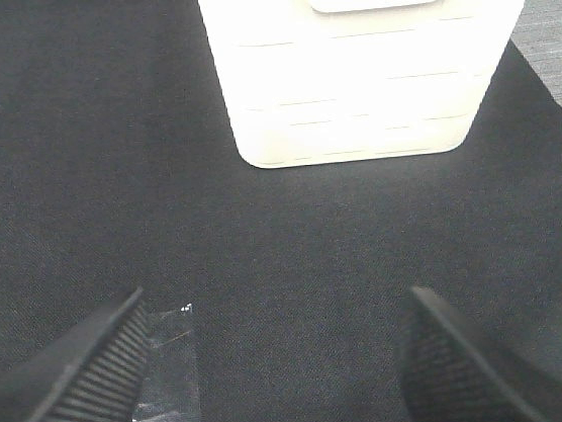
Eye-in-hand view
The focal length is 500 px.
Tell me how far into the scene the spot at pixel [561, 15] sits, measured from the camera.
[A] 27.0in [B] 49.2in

A

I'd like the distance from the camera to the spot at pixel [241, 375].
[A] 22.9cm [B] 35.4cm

B

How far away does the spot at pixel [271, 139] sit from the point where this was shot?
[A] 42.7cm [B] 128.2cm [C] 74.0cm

A

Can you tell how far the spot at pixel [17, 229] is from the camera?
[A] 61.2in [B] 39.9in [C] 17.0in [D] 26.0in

C

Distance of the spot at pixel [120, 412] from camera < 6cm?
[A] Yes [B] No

B

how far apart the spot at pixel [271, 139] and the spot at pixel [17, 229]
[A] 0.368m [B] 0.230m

B

